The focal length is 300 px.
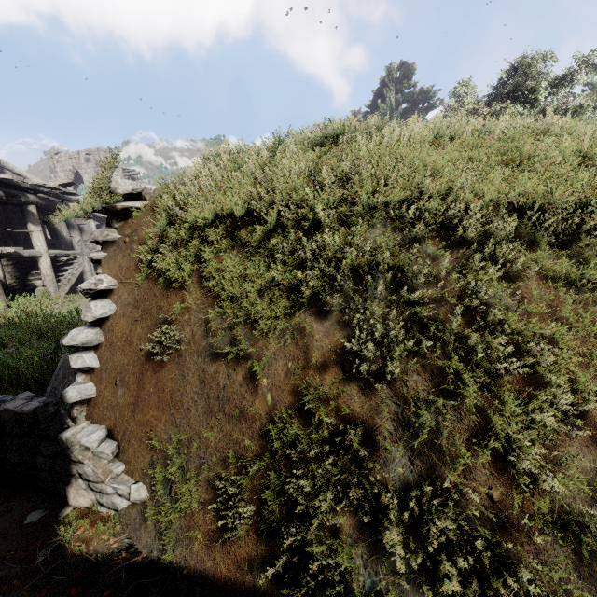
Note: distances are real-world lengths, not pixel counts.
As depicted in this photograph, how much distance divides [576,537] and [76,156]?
34109 mm

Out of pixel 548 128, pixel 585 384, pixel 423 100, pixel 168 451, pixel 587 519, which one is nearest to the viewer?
pixel 587 519

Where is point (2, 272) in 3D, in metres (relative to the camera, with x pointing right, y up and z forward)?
(-12.46, 1.08, 12.55)

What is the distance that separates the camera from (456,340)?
1.88 metres

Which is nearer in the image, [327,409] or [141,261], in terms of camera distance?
[327,409]

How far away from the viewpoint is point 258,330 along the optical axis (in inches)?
91.0

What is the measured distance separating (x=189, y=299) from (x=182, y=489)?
4.82ft

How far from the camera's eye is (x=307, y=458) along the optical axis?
186cm

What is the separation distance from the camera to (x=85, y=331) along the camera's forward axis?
2955 mm

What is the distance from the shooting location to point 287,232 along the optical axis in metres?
2.51

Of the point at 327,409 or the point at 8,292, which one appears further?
the point at 8,292

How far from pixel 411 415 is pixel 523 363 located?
0.67 m

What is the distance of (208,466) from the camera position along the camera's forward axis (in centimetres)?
218

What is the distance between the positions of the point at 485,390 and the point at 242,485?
168 cm

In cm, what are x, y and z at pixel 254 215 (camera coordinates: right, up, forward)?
(-39, 74, 265)

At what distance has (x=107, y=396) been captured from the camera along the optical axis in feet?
9.86

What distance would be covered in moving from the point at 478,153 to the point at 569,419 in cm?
191

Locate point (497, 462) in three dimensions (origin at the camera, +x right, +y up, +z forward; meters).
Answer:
(1.06, -0.87, 1.59)

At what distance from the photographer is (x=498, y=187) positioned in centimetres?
210

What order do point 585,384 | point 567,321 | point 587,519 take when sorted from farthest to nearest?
1. point 567,321
2. point 585,384
3. point 587,519

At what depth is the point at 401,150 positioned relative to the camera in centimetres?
268

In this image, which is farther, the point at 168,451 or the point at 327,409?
the point at 168,451

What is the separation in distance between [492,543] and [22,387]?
5.90m
